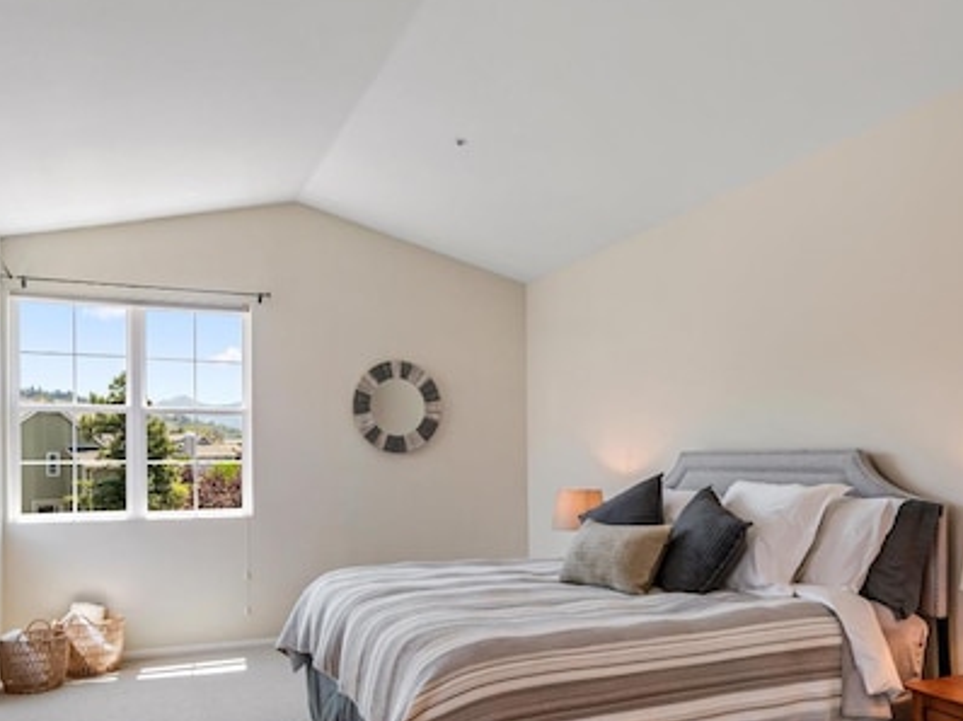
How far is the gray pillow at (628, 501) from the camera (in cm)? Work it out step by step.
Edge pixels: (579, 519), (664, 518)
True span ~ 39.7 cm
Span in pixels = sqrt((664 - 579)**2 + (519 - 518)**2) = 85 px
Focal length ~ 820 px
Depth = focal length * true span / span in pixels = 820 * 39.7 / 85 = 383.0 cm
